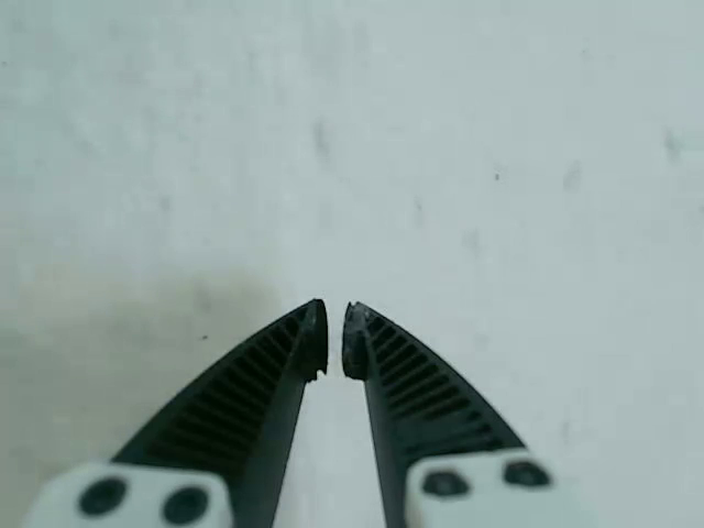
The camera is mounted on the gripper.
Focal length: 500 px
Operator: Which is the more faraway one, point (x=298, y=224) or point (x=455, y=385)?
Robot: point (x=298, y=224)
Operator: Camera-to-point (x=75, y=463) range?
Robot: about 0.13m
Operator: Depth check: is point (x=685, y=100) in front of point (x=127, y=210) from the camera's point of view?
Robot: no
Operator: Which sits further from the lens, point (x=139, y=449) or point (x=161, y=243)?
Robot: point (x=161, y=243)
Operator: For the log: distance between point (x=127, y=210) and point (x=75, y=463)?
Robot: about 0.07m
